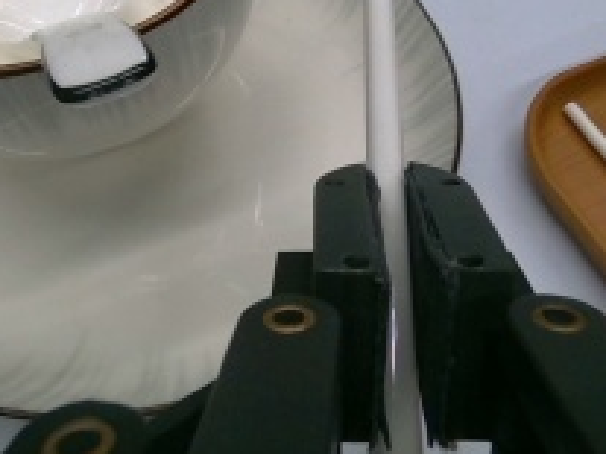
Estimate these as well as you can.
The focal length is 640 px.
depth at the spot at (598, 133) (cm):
19.6
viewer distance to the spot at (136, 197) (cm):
18.5
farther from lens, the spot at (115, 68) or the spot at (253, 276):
spot at (253, 276)
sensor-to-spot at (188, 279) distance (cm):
17.4
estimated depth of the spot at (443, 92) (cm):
17.6
